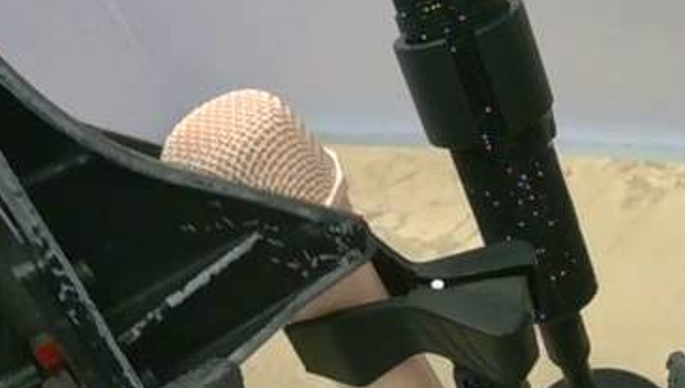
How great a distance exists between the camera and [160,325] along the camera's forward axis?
19.8 centimetres

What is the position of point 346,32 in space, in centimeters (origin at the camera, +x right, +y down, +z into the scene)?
(0.7, -15.3, 80.7)

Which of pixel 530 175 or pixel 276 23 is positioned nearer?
pixel 530 175

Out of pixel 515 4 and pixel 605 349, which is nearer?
pixel 515 4

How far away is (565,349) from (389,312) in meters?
0.190

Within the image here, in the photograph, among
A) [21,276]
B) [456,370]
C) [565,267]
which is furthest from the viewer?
[565,267]

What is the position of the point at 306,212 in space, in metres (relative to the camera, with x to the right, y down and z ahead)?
(-0.008, 0.005, 0.210)

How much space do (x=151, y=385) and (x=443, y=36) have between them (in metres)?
0.153

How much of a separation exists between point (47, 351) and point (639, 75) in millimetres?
579

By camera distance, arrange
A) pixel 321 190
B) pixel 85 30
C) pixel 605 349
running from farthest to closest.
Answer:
pixel 85 30, pixel 605 349, pixel 321 190

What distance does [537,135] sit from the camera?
11.57 inches

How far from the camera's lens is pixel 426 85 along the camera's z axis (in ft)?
0.944

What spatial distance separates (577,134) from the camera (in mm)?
738

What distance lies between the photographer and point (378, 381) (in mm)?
275

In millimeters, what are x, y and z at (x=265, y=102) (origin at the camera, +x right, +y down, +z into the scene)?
(-20, -24, 230)

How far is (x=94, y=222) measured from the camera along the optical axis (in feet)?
0.622

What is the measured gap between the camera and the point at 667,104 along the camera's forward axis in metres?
0.671

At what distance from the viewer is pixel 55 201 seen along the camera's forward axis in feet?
0.607

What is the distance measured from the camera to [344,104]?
2.899 ft

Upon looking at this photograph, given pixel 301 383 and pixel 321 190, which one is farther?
pixel 301 383

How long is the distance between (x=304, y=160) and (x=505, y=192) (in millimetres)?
99

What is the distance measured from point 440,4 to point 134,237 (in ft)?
0.452

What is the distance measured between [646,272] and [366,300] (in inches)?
16.03
